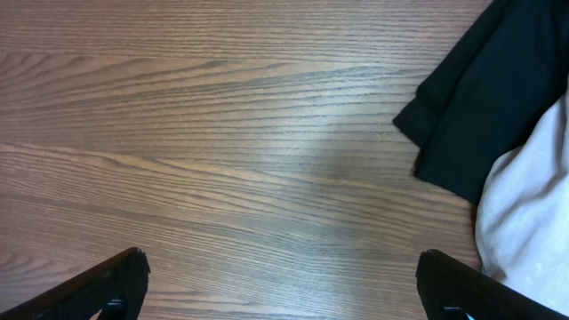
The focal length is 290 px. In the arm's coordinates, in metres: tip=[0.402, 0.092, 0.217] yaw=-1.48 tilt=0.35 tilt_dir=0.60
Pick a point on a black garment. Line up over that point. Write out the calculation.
Black garment: pixel (494, 84)
Where the gripper would land: (319, 166)
Error right in the image ≈ 0.155 m
Error up in the image ≈ 0.081 m
Image right, in the arm's axes = (cos(yaw), sin(yaw)) = (cos(-1.48), sin(-1.48)) = (0.091, -0.996)
Image up, in the arm's axes = (-sin(yaw), cos(yaw)) = (0.996, 0.091)
Move = error right × image right + error up × image up = 0.155 × (0.091, -0.996) + 0.081 × (0.996, 0.091) = (0.095, -0.147) m
New position = tip + move = (0.402, 0.092) + (0.095, -0.147) = (0.497, -0.055) m
Distance to move = √(0.095² + (-0.147)²) = 0.175 m
Lined up before the move (within 0.02 m)? 0.175 ≥ 0.02, so no
